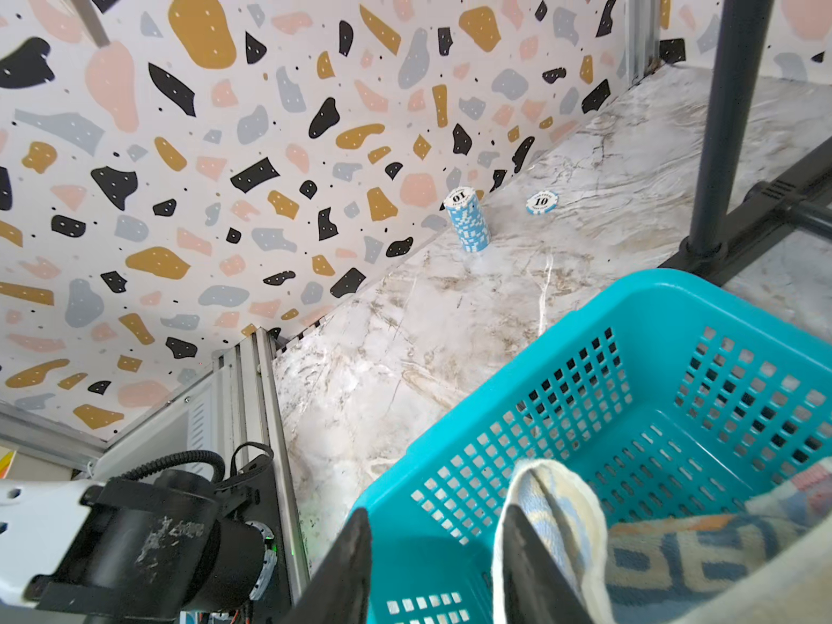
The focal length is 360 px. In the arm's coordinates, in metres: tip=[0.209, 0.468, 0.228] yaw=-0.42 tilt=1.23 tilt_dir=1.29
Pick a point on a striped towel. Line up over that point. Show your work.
Striped towel: at (708, 563)
Going straight down, the gripper lands at: (556, 616)
Gap right in the picture ~ 0.086 m
Gap up in the picture ~ 0.013 m
Picture right, in the arm's axes = (cos(yaw), sin(yaw)) = (cos(-0.42), sin(-0.42)) = (0.913, -0.408)
Picture up, in the arm's axes = (-sin(yaw), cos(yaw)) = (0.408, 0.913)
Move = gap right * picture right + gap up * picture up = 0.086 * (0.913, -0.408) + 0.013 * (0.408, 0.913) = (0.084, -0.023) m
Goal = tip + move = (0.209, 0.468) + (0.084, -0.023) = (0.293, 0.445) m
Length of the move = sqrt(0.084**2 + (-0.023)**2) = 0.087 m
Lined up before the move (within 0.02 m)? 0.087 >= 0.02, so no
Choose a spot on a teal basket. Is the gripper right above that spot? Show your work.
Teal basket: at (653, 312)
Going straight down, the gripper lands at: (556, 616)
Gap right in the picture ~ 0.104 m
Gap up in the picture ~ 0.135 m
Picture right, in the arm's axes = (cos(yaw), sin(yaw)) = (cos(-0.42), sin(-0.42)) = (0.913, -0.408)
Picture up, in the arm's axes = (-sin(yaw), cos(yaw)) = (0.408, 0.913)
Move = gap right * picture right + gap up * picture up = 0.104 * (0.913, -0.408) + 0.135 * (0.408, 0.913) = (0.150, 0.081) m
Goal = tip + move = (0.209, 0.468) + (0.150, 0.081) = (0.359, 0.549) m
Length of the move = sqrt(0.150**2 + 0.081**2) = 0.170 m
Lined up (within 0.02 m)? 0.170 >= 0.02, so no
